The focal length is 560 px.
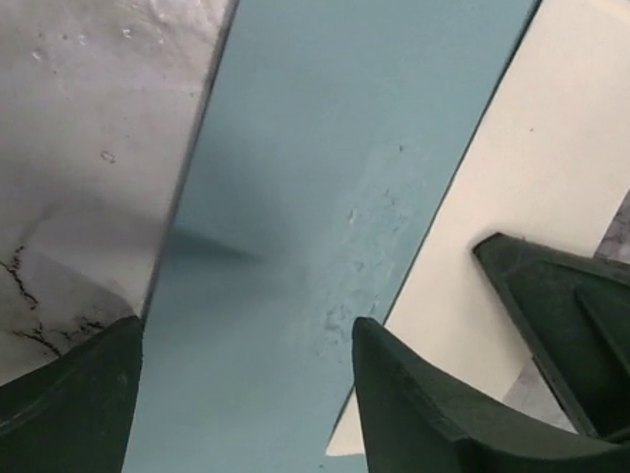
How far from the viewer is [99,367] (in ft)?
0.349

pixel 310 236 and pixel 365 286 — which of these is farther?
pixel 365 286

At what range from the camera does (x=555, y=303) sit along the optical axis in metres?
0.209

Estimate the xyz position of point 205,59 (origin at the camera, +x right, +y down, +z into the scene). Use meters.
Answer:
(-0.025, -0.040, 0.127)

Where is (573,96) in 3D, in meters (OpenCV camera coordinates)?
(0.089, -0.048, 0.201)

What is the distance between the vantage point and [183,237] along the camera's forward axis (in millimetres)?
145

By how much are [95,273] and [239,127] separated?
0.051 meters

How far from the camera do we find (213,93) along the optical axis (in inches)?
5.19

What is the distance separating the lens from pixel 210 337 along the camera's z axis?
0.543 ft

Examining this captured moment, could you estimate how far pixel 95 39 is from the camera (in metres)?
0.112

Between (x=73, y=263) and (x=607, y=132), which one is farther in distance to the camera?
(x=607, y=132)

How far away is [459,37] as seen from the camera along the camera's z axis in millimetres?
167

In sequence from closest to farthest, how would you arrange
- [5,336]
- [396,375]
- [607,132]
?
[396,375] < [5,336] < [607,132]

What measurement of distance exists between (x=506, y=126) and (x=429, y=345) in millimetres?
90

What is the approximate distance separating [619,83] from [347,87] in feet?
0.376

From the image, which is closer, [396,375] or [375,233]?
[396,375]

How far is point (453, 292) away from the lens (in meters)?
0.219

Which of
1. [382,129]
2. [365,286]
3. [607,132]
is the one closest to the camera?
[382,129]

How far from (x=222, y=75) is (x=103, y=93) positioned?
0.091 ft

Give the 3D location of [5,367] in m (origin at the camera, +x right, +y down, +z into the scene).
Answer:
(-0.077, 0.033, 0.132)

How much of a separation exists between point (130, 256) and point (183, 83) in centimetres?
4.5

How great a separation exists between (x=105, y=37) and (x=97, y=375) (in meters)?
0.068

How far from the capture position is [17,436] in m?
0.071
